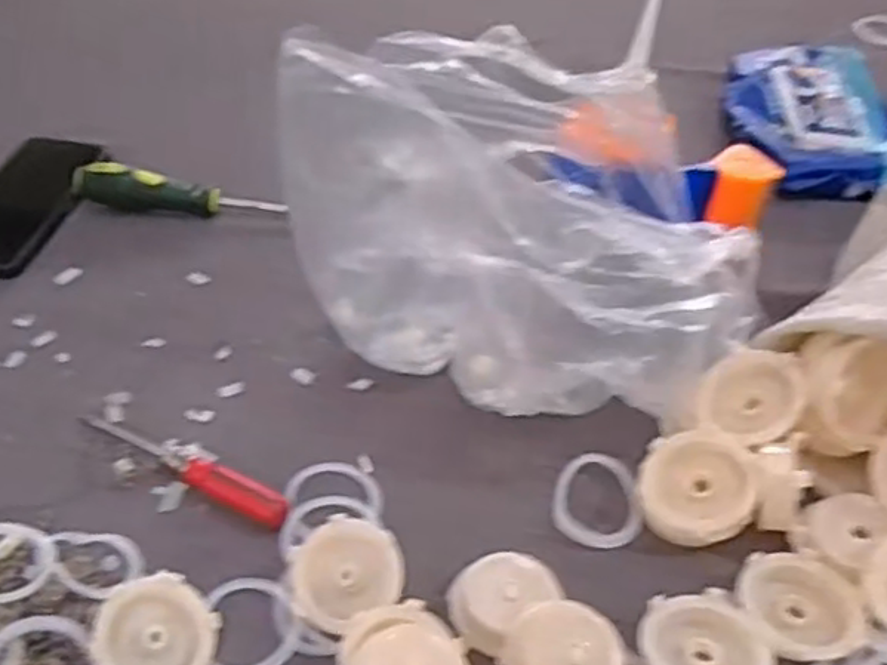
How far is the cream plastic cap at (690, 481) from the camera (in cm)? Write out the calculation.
Edge pixels: (636, 487), (761, 487)
True size parallel to the image plane ≈ 6.4 cm
Apparent size = 761 - 636 = 125 px
Focal length ≈ 850 px
Depth = focal length * true size / apparent size = 850 * 6.4 / 125 = 43.5 cm
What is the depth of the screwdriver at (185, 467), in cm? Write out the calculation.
Edge pixels: (85, 417), (282, 524)
True size parallel to the image plane ≈ 12.5 cm
Apparent size = sqrt((282 - 85)^2 + (524 - 417)^2) = 224 px
Depth = focal length * true size / apparent size = 850 * 12.5 / 224 = 47.4 cm
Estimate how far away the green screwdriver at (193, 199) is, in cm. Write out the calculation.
Edge pixels: (79, 167), (278, 216)
True size parallel to the image plane ≈ 15.3 cm
Apparent size = sqrt((278 - 79)^2 + (216 - 167)^2) = 205 px
Depth = focal length * true size / apparent size = 850 * 15.3 / 205 = 63.4 cm
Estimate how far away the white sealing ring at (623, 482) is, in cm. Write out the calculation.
Edge pixels: (596, 452), (596, 550)
True size parallel to the image plane ≈ 5.2 cm
Apparent size = 550 - 452 = 98 px
Depth = focal length * true size / apparent size = 850 * 5.2 / 98 = 45.1 cm
